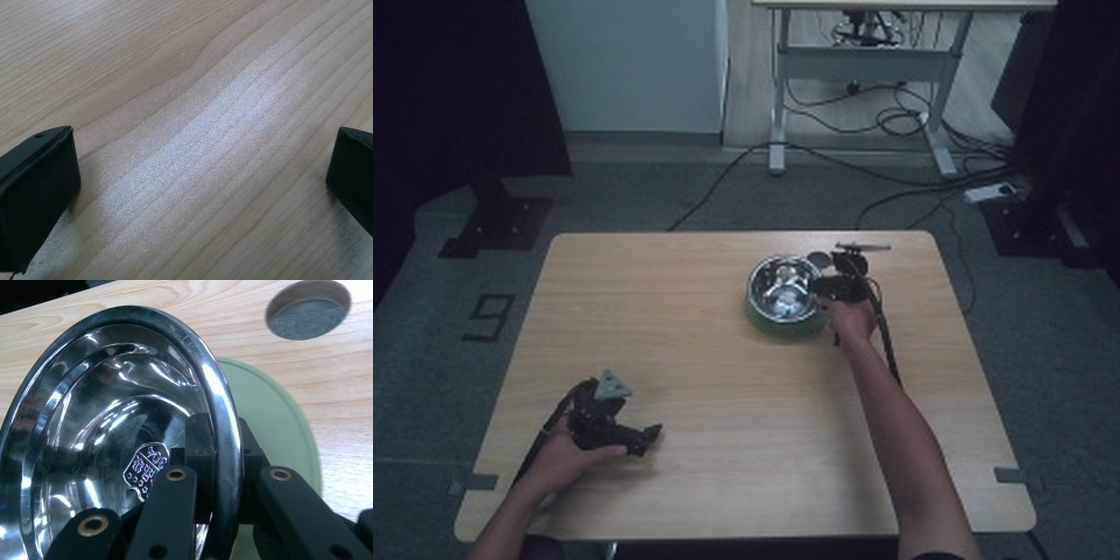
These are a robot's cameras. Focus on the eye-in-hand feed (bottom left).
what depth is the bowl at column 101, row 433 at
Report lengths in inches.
~6.1 in

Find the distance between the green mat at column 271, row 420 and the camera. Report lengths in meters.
~0.136 m

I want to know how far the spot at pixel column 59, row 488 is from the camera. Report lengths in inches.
~5.8 in

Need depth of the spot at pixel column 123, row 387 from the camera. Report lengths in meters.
~0.148 m

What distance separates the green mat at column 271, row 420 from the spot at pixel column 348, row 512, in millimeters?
~54 mm

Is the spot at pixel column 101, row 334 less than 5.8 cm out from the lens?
no

